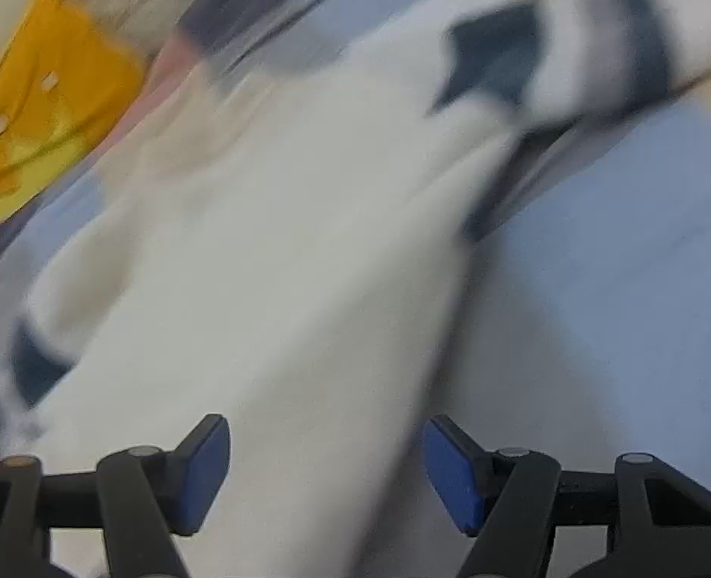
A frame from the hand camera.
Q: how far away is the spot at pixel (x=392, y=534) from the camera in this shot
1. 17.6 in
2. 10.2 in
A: 2
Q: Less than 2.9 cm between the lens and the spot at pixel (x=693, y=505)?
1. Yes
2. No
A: 2
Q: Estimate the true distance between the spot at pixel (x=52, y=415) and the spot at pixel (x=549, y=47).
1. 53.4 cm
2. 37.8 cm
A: 1
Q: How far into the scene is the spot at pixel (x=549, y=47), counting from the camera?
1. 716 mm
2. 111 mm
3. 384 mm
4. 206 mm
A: 3
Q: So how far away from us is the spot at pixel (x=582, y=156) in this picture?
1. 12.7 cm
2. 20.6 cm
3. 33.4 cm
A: 3
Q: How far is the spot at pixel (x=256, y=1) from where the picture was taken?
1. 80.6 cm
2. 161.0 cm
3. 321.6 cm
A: 1
